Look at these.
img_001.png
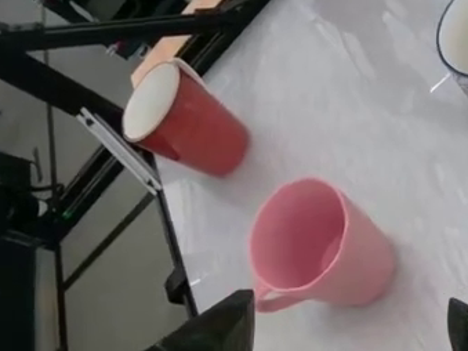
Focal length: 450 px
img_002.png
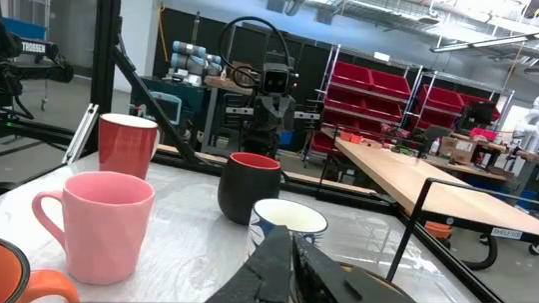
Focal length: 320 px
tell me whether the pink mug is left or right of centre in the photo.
Left
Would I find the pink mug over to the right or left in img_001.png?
Right
